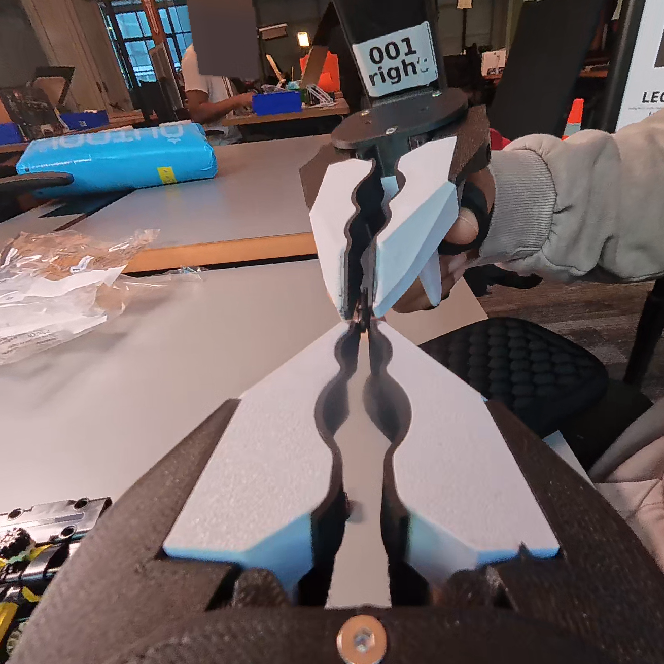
### What's the straight distance from pixel (x=31, y=452) over to pixel (x=307, y=123) (centimetres)?
267.0

### Can you tell me which is farther away, pixel (x=419, y=169) or pixel (x=31, y=452)?
pixel (x=31, y=452)

### Compare the depth of pixel (x=4, y=537) and pixel (x=307, y=123); which is closer to the camera?
pixel (x=4, y=537)

### Out of pixel (x=314, y=576) and pixel (x=220, y=458), which one is the farther away?
pixel (x=314, y=576)

### Not the pixel distance, the real one: how far is pixel (x=657, y=76) from pixel (x=419, y=169) (centimetres)?
51.2

### I'd like the distance from the camera to pixel (x=657, y=76). Report lengths in centimetres.
47.4

